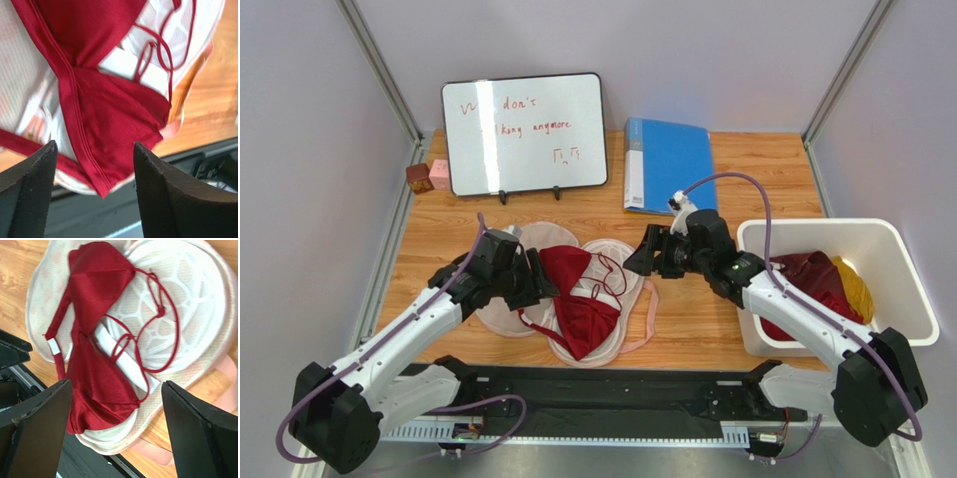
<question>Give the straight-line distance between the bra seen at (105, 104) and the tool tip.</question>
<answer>7 cm</answer>
